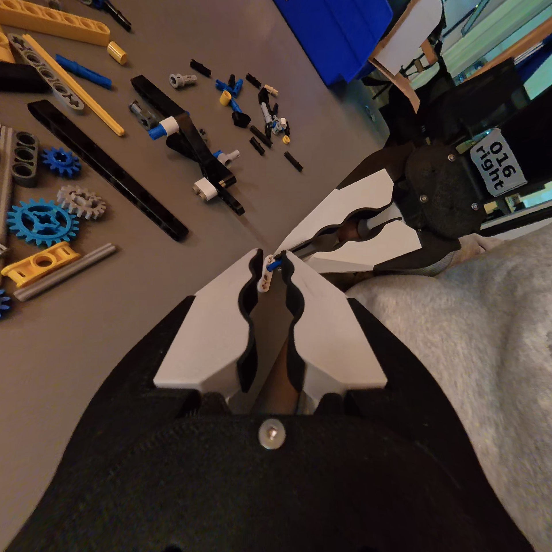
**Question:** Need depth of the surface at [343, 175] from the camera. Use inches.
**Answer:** It's about 12.1in away.

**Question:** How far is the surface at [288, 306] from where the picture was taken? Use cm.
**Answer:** 12.2cm from the camera.

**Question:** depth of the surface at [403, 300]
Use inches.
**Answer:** I'd say 8.3in.

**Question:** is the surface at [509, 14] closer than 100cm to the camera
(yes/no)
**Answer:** No

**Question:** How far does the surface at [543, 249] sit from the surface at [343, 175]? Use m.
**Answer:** That's roughly 0.207m.

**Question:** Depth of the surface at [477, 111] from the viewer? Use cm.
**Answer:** 165.5cm, roughly.

